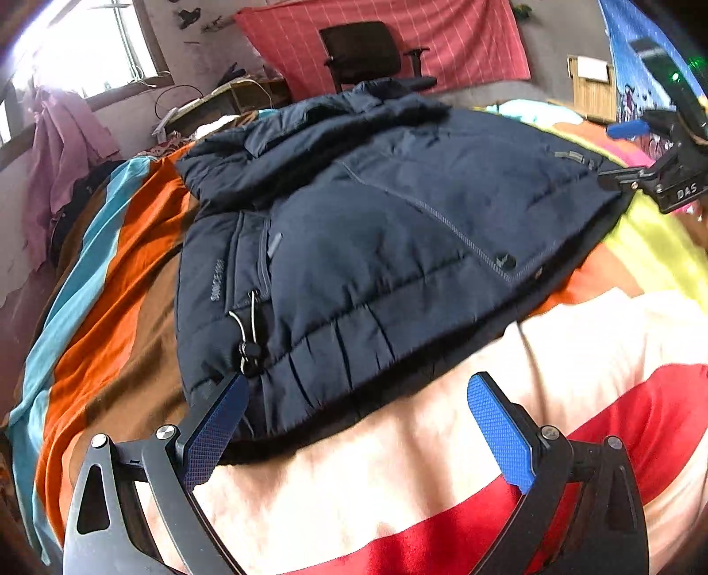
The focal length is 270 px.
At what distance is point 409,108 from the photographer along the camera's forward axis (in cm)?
33.5

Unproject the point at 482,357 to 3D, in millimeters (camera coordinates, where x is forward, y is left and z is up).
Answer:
(127, -66, -31)

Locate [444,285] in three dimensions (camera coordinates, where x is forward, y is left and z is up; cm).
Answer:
(13.9, -4.7, 0.6)

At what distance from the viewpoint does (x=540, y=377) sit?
10.7 cm

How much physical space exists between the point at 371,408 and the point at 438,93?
2.06 m

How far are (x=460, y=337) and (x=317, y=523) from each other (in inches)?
4.55

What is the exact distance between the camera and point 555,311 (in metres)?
0.13

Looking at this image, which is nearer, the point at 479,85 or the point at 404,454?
the point at 404,454

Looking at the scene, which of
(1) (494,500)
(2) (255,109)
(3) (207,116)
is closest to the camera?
(1) (494,500)

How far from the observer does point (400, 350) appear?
0.12 meters

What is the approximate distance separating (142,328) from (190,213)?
235mm

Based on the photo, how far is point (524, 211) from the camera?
148 mm

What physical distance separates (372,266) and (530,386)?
105 millimetres

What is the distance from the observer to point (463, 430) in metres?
0.10

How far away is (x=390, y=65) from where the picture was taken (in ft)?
4.01

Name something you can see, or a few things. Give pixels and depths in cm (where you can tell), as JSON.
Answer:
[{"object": "cluttered desk", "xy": [230, 95], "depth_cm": 66.1}, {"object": "window", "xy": [89, 48]}, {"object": "multicoloured striped sheet", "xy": [132, 247], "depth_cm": 34.1}, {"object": "dark navy padded jacket", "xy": [376, 230], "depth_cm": 16.7}, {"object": "black office chair", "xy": [367, 53]}, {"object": "red checked cloth", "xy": [465, 40]}]

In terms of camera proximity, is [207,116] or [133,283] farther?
[207,116]

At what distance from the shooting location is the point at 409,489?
0.300ft
